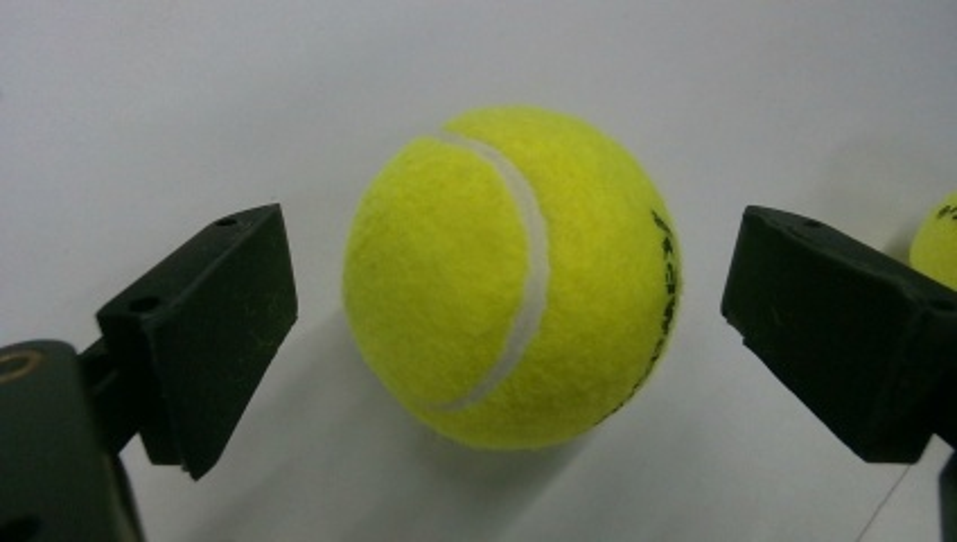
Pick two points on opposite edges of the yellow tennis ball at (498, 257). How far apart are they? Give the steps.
Real span ≈ 5.7 cm
Endpoints: (412, 142), (614, 412)
Span in the image = √((614 − 412)² + (412 − 142)²) = 337 px
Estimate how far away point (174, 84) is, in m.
0.14
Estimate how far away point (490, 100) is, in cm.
15.9
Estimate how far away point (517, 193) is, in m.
0.07
